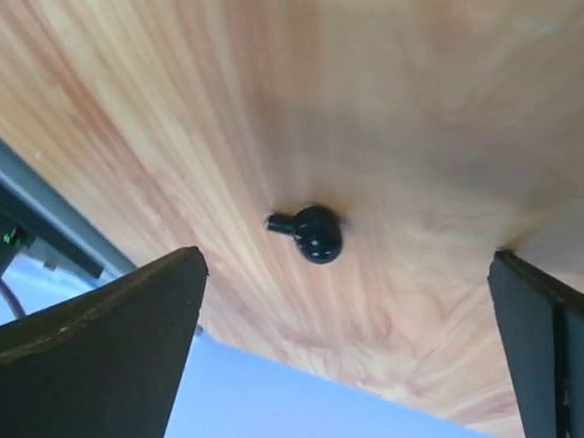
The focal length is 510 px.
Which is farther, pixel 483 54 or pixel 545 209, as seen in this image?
pixel 545 209

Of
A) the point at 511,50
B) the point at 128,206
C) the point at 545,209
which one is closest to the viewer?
the point at 511,50

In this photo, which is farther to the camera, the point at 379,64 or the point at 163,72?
the point at 163,72

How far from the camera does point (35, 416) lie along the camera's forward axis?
0.275ft

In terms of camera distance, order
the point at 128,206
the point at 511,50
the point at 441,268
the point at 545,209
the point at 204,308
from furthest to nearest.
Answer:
the point at 204,308, the point at 128,206, the point at 441,268, the point at 545,209, the point at 511,50

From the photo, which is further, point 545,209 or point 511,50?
point 545,209

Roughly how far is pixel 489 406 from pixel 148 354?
0.306 metres

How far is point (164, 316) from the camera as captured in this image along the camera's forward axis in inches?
5.03

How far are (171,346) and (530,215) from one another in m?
0.094

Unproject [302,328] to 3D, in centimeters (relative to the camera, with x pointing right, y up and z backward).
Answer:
(0.8, -7.2, -34.0)

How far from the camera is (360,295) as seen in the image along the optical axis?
0.225 meters

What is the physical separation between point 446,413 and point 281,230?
357mm

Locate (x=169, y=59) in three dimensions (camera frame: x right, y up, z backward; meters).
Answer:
(-0.028, 0.037, -0.120)

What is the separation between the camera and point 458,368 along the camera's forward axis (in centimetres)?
28.2

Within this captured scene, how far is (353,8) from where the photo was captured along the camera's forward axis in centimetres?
8.4

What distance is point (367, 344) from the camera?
30.8cm

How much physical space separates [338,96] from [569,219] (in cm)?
6.1

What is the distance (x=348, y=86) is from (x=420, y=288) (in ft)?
0.355

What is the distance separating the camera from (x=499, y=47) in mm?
77

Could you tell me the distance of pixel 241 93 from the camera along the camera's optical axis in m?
0.120

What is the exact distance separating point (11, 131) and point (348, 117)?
152 mm

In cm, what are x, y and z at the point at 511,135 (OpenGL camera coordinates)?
(4.3, 1.7, -9.4)

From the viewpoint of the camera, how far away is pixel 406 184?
0.415 ft
